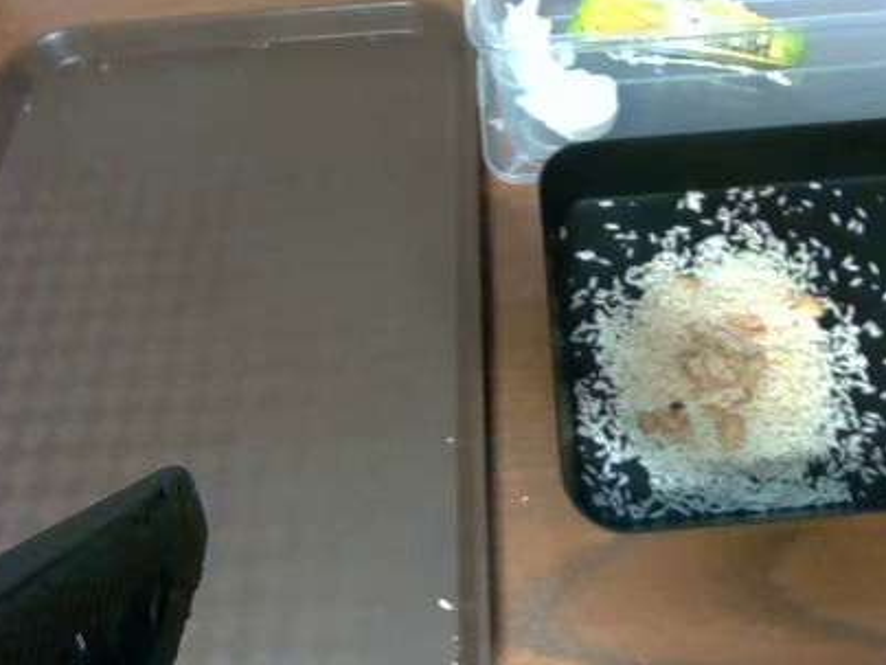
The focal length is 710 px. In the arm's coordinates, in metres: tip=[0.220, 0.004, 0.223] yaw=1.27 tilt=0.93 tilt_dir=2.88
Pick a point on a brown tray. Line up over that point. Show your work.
Brown tray: at (191, 306)
Going straight down, the gripper lands at: (570, 615)
Gap right in the picture ≈ -0.194 m
Gap up in the picture ≈ 0.144 m
Picture right, in the arm's axes = (cos(yaw), sin(yaw)) = (cos(1.27), sin(1.27)) = (0.296, 0.955)
Picture up, in the arm's axes = (-sin(yaw), cos(yaw)) = (-0.955, 0.296)
Move = gap right · picture right + gap up · picture up = -0.194 · (0.296, 0.955) + 0.144 · (-0.955, 0.296) = (-0.195, -0.143) m
New position = tip + move = (0.220, 0.004) + (-0.195, -0.143) = (0.025, -0.139) m
Distance to move = √((-0.195)² + (-0.143)²) = 0.242 m
Already lined up (within 0.02 m)? 0.242 ≥ 0.02, so no
